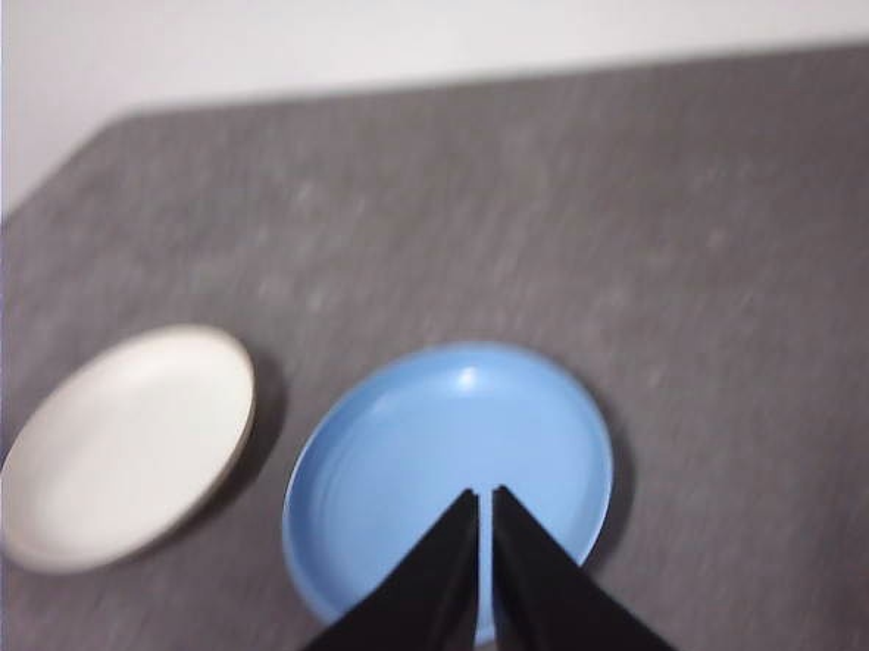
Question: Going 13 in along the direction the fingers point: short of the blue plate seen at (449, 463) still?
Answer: no

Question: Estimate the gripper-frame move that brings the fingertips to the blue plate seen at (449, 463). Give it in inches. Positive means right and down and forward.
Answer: -0.8, 5.8, 10.3

